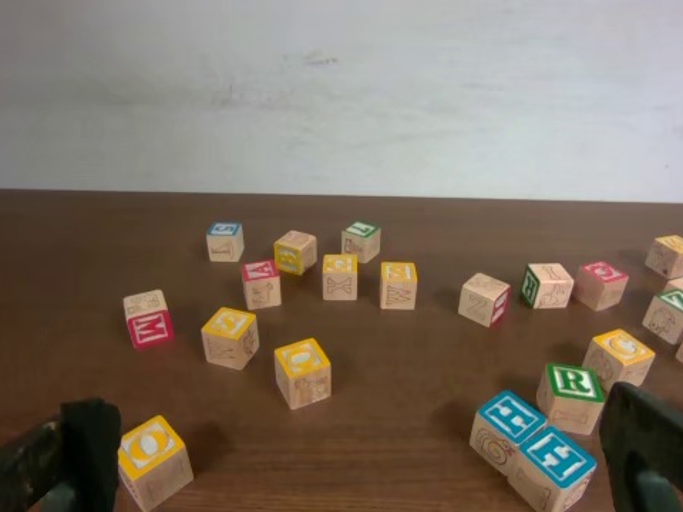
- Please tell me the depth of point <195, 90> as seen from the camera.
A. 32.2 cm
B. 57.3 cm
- B. 57.3 cm
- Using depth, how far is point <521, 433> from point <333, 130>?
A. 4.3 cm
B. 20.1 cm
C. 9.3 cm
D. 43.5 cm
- D. 43.5 cm
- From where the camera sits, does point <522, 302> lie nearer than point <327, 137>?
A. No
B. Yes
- B. Yes
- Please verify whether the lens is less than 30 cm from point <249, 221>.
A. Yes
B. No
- B. No
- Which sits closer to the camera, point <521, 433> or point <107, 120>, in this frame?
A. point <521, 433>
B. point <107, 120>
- A. point <521, 433>
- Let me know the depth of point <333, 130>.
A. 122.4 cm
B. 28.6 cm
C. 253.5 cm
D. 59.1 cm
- D. 59.1 cm
